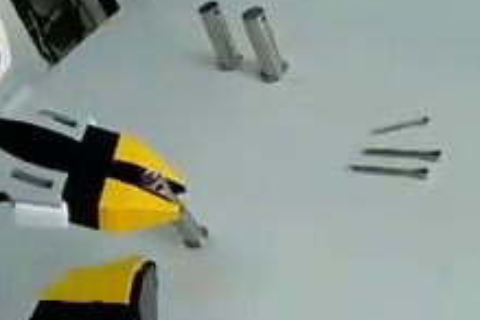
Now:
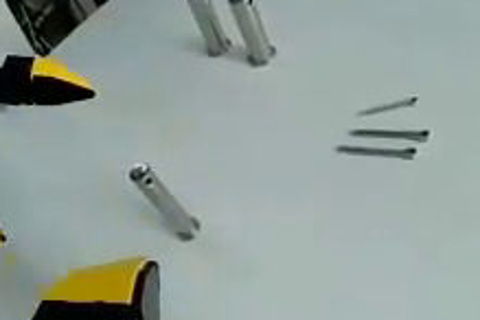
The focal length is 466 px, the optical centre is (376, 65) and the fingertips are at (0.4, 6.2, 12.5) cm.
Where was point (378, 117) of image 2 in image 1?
[392, 136]
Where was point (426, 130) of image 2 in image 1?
[438, 150]
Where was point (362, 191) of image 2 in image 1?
[373, 208]
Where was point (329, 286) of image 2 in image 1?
[339, 300]
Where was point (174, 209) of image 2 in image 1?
[183, 218]
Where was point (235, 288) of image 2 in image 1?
[243, 299]
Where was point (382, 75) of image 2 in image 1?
[396, 93]
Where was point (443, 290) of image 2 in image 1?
[453, 306]
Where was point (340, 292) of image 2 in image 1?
[350, 307]
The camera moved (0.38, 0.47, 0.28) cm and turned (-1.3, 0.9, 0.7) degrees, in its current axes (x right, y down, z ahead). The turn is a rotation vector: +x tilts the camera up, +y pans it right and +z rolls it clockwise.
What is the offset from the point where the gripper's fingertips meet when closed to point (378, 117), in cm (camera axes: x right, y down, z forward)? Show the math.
Match in image 1: (392, 136)
Lens distortion: small
With the camera's turn undone = (392, 136) rotated by (1.3, -0.9, -0.7) degrees = (385, 125)
Disparity in y = 125 - 117 = 8 px, too small to triangulate
Depth by eye ≈ 32.2 cm
Right of the camera = (x - centre x) × depth / focal length = (378 - 376) × 32.2 / 466 = 0.1 cm
Down from the camera = (y - centre y) × depth / focal length = (117 - 65) × 32.2 / 466 = 3.6 cm
Offset = (right, down, depth) - fingertips = (0.1, 3.6, 32.2) - (0.4, 6.2, 12.5) = (-0.3, -2.6, 19.7) cm
If I closed now, would that point be between the fingertips? no
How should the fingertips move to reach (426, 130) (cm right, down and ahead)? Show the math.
Match in image 1: (438, 150)
Lens distortion: small
With the camera's turn undone = (438, 150) rotated by (1.3, -0.9, -0.7) degrees = (431, 138)
Disparity in y = 138 - 130 = 8 px, too small to triangulate
Depth by eye ≈ 30.7 cm
Right of the camera = (x - centre x) × depth / focal length = (426 - 376) × 30.7 / 466 = 3.3 cm
Down from the camera = (y - centre y) × depth / focal length = (130 - 65) × 30.7 / 466 = 4.3 cm
Offset = (right, down, depth) - fingertips = (3.3, 4.3, 30.7) - (0.4, 6.2, 12.5) = (2.9, -1.9, 18.2) cm
If I closed now, would that point be between the fingertips? no
